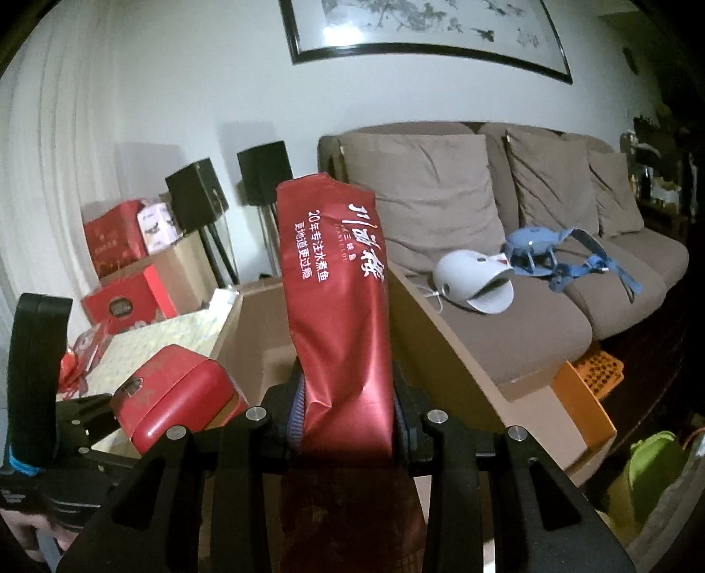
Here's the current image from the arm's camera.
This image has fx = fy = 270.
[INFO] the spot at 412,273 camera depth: 0.802 m
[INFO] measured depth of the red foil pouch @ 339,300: 0.115 m
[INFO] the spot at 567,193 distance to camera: 0.812 m
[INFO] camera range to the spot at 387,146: 0.820 m
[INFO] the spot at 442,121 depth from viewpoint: 0.929 m
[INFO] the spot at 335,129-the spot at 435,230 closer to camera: The spot at 435,230
